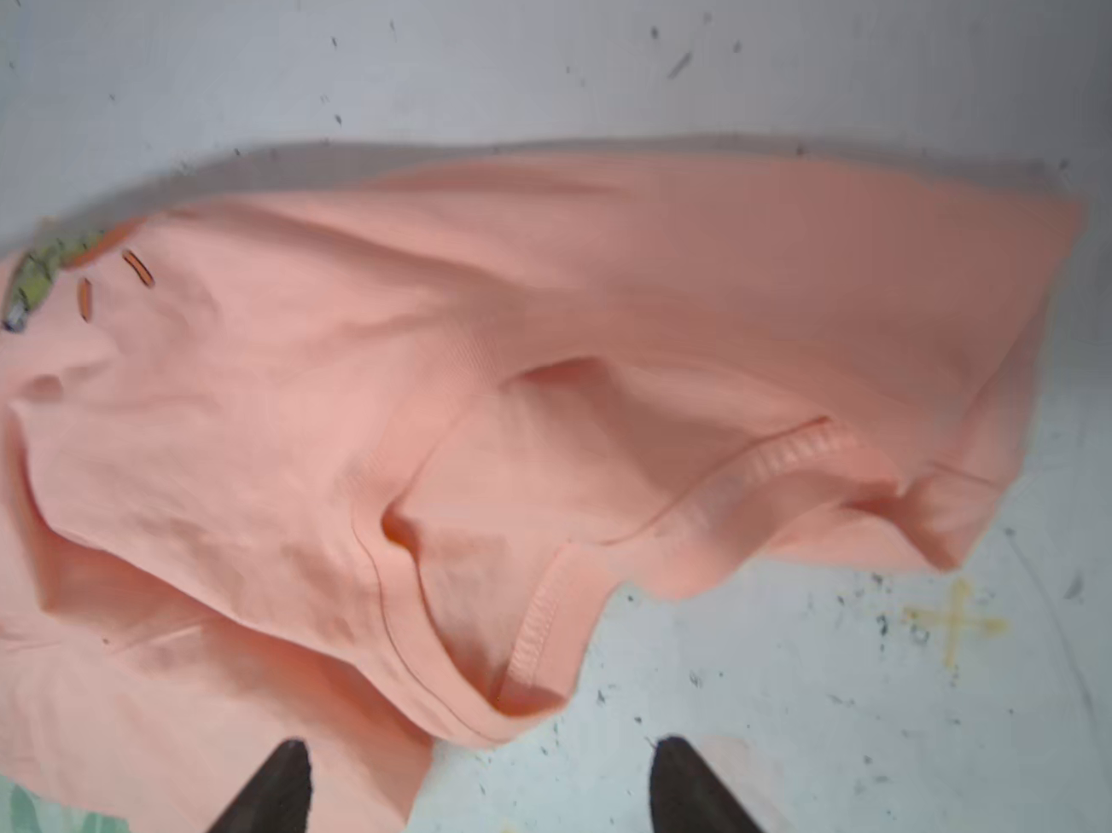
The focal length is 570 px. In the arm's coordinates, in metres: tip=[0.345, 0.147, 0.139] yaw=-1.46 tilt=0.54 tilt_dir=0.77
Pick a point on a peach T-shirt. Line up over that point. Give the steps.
Peach T-shirt: at (295, 494)
Spot straight below the gripper: (584, 586)
Gap right in the image ~ -0.104 m
Gap up in the image ~ 0.028 m
Image right, in the arm's axes = (cos(yaw), sin(yaw)) = (cos(-1.46), sin(-1.46)) = (0.111, -0.994)
Image up, in the arm's axes = (-sin(yaw), cos(yaw)) = (0.994, 0.111)
Move = gap right * image right + gap up * image up = -0.104 * (0.111, -0.994) + 0.028 * (0.994, 0.111) = (0.016, 0.106) m
Target = tip + move = (0.345, 0.147) + (0.016, 0.106) = (0.361, 0.253) m
Length of the move = sqrt(0.016**2 + 0.106**2) = 0.107 m
Already lined up (within 0.02 m)? 0.107 >= 0.02, so no
